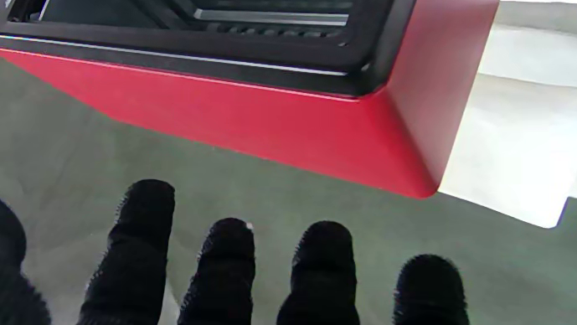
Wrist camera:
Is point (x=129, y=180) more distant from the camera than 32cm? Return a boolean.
true

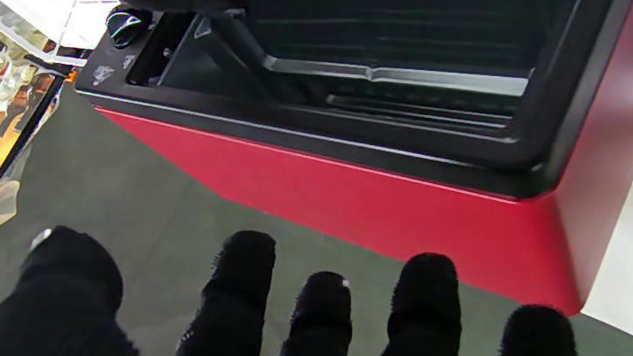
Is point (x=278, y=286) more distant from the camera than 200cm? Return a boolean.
false

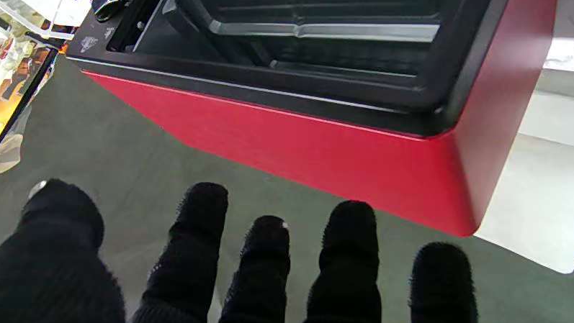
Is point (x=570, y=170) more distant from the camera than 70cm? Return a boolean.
false

